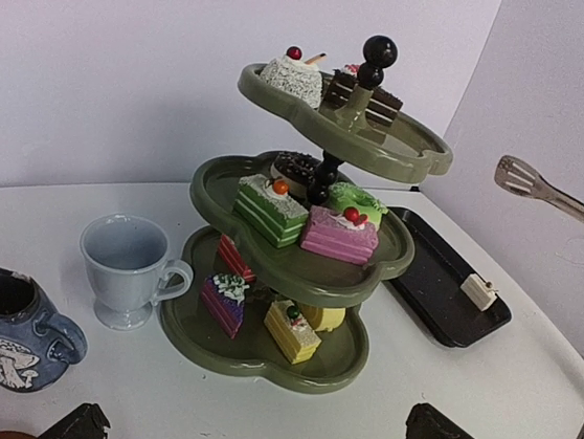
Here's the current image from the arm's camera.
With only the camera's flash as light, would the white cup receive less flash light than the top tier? yes
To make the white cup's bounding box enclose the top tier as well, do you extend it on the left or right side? right
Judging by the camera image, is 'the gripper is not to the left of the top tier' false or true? false
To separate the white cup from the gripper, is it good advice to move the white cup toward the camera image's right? no
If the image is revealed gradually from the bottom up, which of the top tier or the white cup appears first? the white cup
